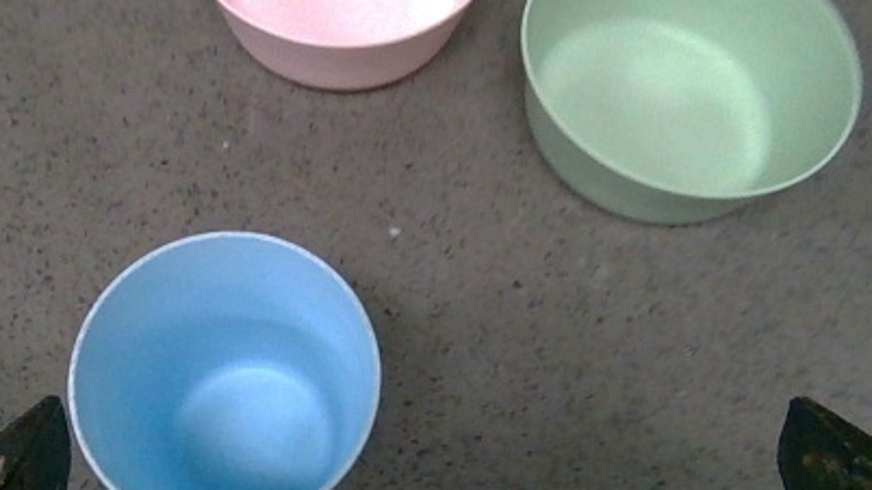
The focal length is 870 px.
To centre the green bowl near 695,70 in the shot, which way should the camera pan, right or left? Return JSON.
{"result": "right"}
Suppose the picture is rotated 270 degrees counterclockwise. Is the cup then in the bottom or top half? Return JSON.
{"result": "top"}
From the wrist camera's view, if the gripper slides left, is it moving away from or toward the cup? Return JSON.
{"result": "toward"}
